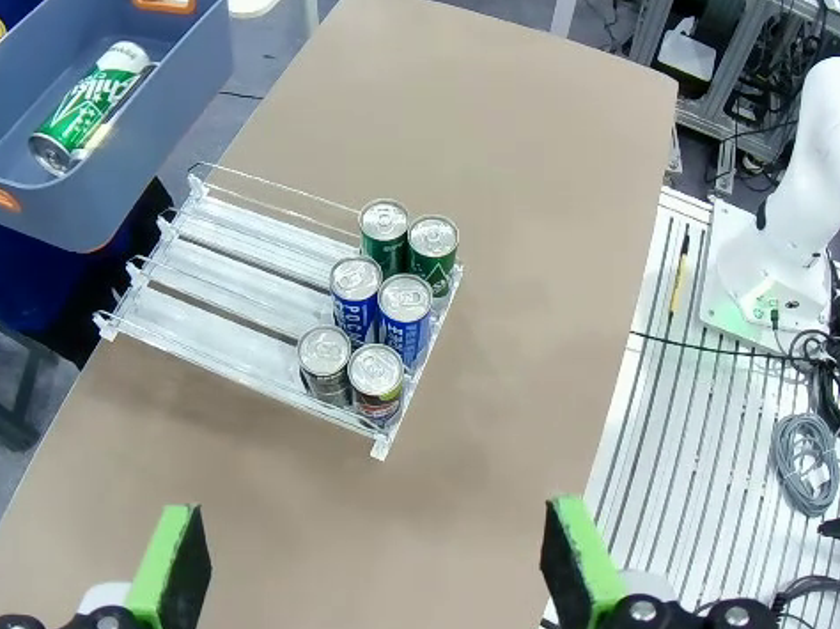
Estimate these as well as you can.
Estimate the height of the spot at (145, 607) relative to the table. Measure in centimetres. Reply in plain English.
The spot at (145, 607) is 56.3 cm above the table.

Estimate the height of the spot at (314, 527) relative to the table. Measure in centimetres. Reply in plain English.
Relative to the table, the height of the spot at (314, 527) is 0.0 cm.

